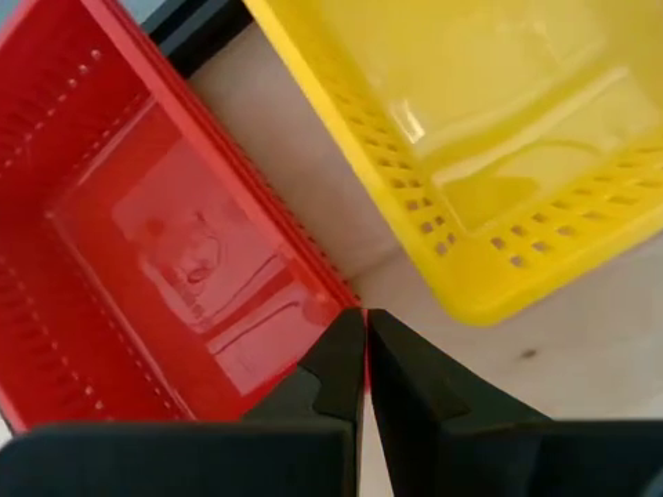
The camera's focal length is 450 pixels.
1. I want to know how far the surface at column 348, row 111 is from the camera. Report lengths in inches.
Around 4.8 in.
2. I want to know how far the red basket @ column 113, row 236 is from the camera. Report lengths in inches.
Around 8.0 in.
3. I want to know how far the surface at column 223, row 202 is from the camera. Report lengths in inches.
Around 7.5 in.
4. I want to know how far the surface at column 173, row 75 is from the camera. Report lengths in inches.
Around 5.1 in.
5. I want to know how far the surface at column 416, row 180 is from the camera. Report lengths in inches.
Around 6.0 in.
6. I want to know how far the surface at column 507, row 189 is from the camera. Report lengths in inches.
Around 6.4 in.
